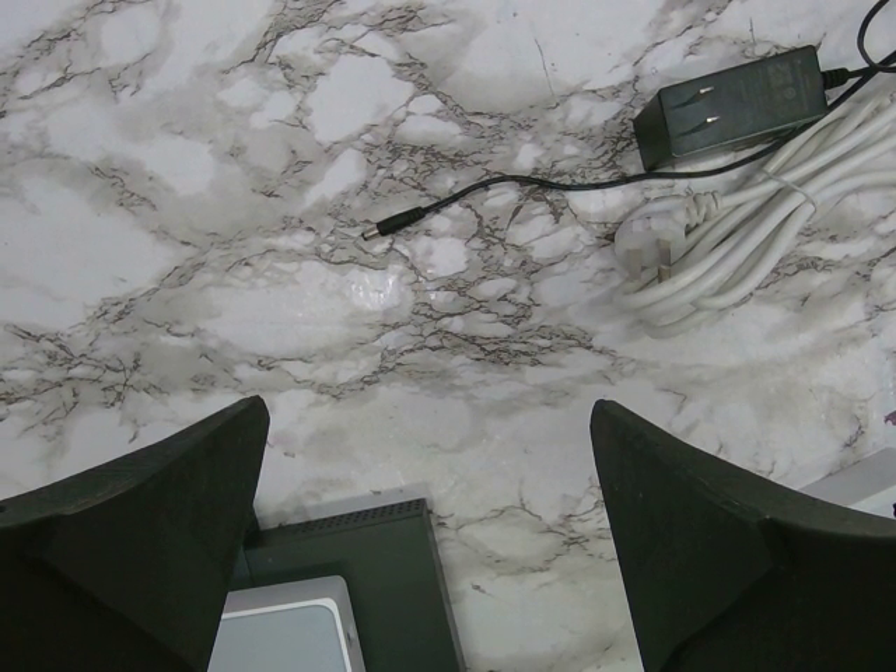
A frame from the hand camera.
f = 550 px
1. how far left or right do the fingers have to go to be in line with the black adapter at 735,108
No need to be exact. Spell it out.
One hundred thirty-six millimetres right.
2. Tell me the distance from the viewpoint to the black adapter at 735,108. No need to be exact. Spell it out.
Two hundred forty-seven millimetres.
